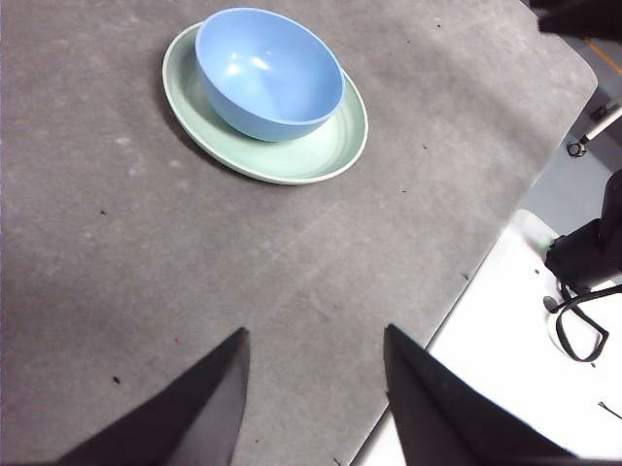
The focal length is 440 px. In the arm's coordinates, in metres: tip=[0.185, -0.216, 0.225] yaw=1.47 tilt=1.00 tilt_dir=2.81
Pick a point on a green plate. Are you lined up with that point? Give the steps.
Green plate: pixel (326, 153)
Going straight down, the gripper lands at: (213, 451)
Error right in the picture: about 0.073 m
Error up in the picture: about 0.269 m
Picture right, in the arm's axes = (cos(yaw), sin(yaw)) = (cos(1.47), sin(1.47)) = (0.101, 0.995)
Picture up, in the arm's axes = (-sin(yaw), cos(yaw)) = (-0.995, 0.101)
Move = error right * picture right + error up * picture up = 0.073 * (0.101, 0.995) + 0.269 * (-0.995, 0.101) = (-0.260, 0.100) m
Goal = tip + move = (0.185, -0.216) + (-0.260, 0.100) = (-0.075, -0.116) m
Distance to move = sqrt((-0.260)^2 + 0.100^2) = 0.279 m
Lined up (within 0.02 m)? 0.279 >= 0.02, so no
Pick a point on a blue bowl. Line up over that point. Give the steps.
Blue bowl: pixel (267, 72)
Going straight down, the gripper lands at: (213, 451)
Error right in the picture: about 0.004 m
Error up in the picture: about 0.345 m
Picture right, in the arm's axes = (cos(yaw), sin(yaw)) = (cos(1.47), sin(1.47)) = (0.101, 0.995)
Picture up, in the arm's axes = (-sin(yaw), cos(yaw)) = (-0.995, 0.101)
Move = error right * picture right + error up * picture up = 0.004 * (0.101, 0.995) + 0.345 * (-0.995, 0.101) = (-0.343, 0.039) m
Goal = tip + move = (0.185, -0.216) + (-0.343, 0.039) = (-0.158, -0.177) m
Distance to move = sqrt((-0.343)^2 + 0.039^2) = 0.345 m
Already lined up (within 0.02 m)? 0.345 >= 0.02, so no
